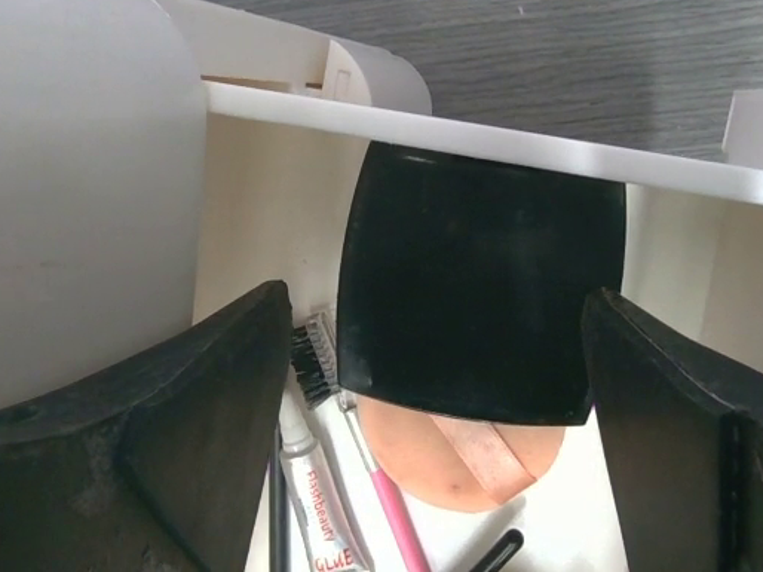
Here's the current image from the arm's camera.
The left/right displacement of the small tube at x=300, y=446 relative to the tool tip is 4.0 cm to the left.
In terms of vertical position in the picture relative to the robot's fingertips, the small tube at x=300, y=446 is further down.
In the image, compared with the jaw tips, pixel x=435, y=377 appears lower.
